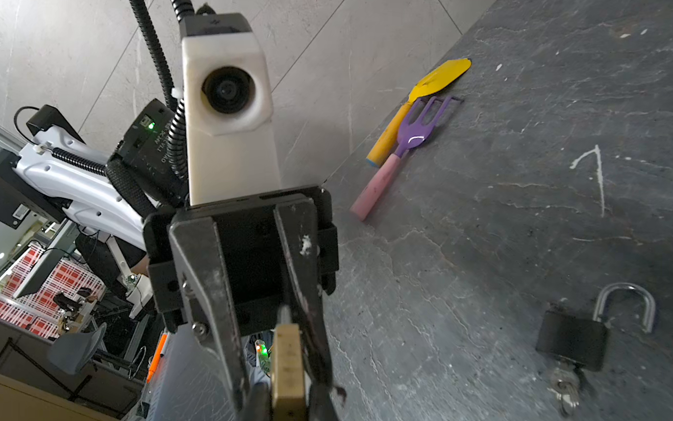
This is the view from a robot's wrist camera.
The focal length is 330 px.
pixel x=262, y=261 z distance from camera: 172 millimetres
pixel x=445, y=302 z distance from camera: 330 millimetres
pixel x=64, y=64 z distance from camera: 539 millimetres
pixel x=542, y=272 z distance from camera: 288 millimetres
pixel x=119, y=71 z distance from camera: 566 millimetres
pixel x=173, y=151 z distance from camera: 205 millimetres
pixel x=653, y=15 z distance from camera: 352 millimetres
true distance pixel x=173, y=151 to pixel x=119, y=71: 514 millimetres
